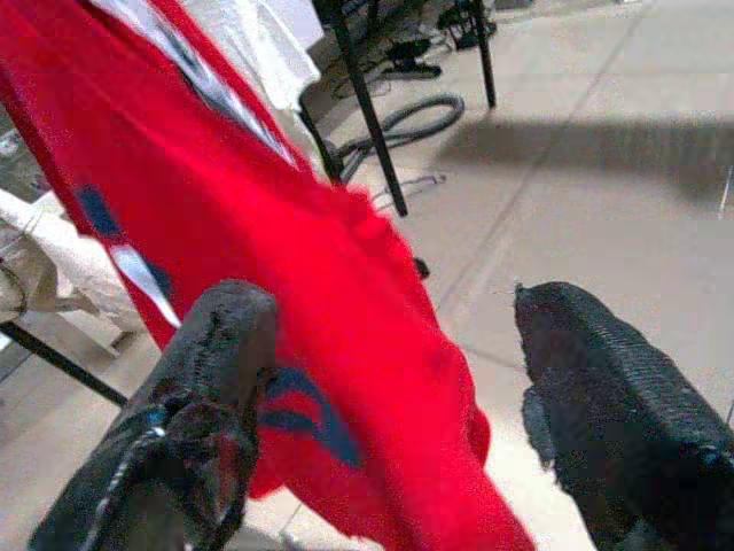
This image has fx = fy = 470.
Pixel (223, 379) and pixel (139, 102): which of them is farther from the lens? pixel (139, 102)
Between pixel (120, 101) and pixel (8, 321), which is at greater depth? pixel (8, 321)
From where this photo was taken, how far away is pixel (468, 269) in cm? 109.7
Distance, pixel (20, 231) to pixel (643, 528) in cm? 80.8
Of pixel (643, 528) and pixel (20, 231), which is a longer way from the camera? pixel (20, 231)
